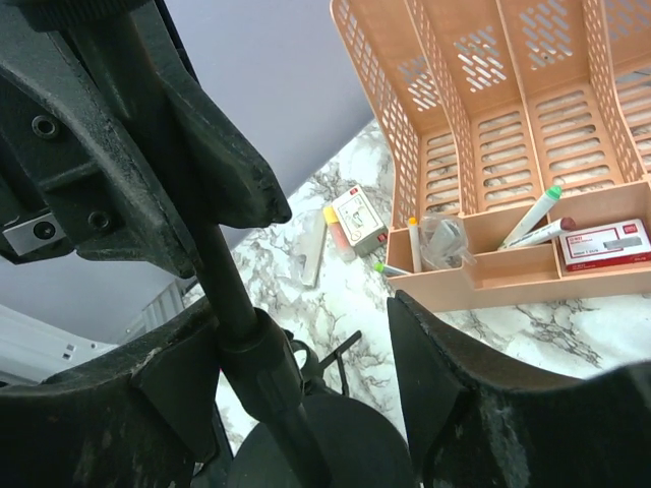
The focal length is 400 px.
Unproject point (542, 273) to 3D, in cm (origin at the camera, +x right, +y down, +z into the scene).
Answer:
(22.6, 2.9, 41.8)

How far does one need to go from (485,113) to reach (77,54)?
61.2 centimetres

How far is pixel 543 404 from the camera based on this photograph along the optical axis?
0.144 feet

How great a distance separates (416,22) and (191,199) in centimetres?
43.5

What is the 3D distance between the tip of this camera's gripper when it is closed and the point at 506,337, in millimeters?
337

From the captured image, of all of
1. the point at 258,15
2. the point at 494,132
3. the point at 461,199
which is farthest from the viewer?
the point at 258,15

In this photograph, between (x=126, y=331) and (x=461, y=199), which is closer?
(x=461, y=199)

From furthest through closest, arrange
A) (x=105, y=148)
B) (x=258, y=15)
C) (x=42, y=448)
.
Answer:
1. (x=258, y=15)
2. (x=105, y=148)
3. (x=42, y=448)

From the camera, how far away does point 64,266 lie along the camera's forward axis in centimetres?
69.3

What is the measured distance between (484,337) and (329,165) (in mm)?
447

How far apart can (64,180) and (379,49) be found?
0.514 meters

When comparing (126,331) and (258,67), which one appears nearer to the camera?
(258,67)

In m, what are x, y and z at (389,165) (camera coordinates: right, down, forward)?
(0.101, -0.137, 0.667)

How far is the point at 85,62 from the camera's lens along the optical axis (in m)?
0.076

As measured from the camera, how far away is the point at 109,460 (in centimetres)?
6.4

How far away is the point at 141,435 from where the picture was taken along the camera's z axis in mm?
70

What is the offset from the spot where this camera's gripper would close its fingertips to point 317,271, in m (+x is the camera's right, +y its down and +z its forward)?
(-0.011, 0.019, 0.460)

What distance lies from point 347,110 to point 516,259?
50.4cm

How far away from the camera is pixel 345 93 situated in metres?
0.775

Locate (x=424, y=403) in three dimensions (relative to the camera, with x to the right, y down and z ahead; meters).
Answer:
(0.022, 0.035, 0.089)

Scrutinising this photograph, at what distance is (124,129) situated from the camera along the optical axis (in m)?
0.077

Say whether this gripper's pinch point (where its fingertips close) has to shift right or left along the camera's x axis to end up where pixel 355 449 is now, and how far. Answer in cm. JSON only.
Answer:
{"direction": "right", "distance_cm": 2.1}

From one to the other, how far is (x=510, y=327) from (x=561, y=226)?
12.5 cm

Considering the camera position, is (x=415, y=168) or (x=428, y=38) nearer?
(x=428, y=38)

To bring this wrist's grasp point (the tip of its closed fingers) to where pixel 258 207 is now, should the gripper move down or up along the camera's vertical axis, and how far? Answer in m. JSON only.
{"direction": "up", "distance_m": 0.027}

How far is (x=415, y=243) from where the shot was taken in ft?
1.457

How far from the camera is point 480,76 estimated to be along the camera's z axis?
21.79 inches
